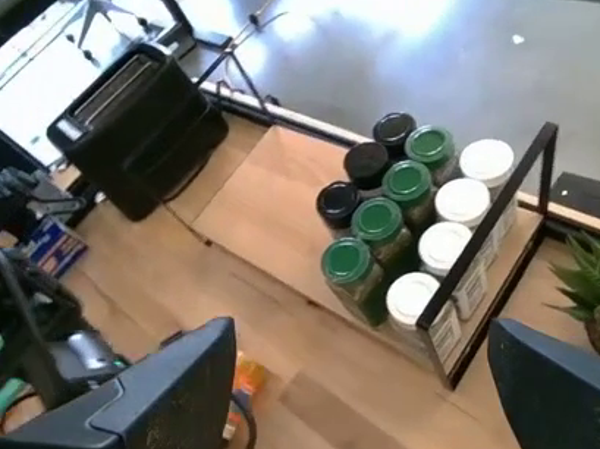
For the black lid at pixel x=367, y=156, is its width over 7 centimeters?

nope

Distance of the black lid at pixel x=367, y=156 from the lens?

45.7 centimeters

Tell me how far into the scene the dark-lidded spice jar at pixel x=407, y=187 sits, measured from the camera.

42.7 centimeters

